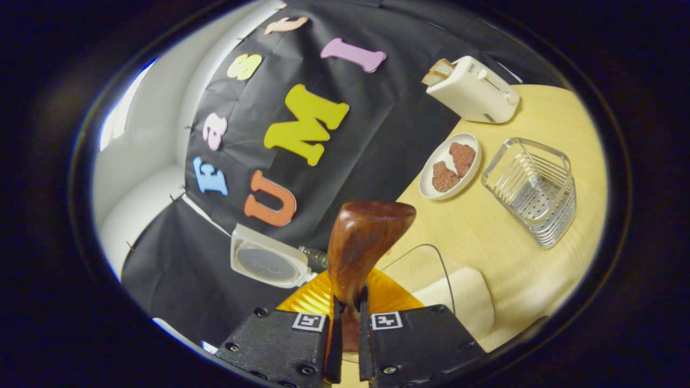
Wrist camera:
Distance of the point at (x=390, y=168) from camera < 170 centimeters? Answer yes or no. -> Yes
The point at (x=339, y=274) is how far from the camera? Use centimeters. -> Looks like 8.3 centimeters.
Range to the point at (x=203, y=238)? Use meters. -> 0.853 meters.
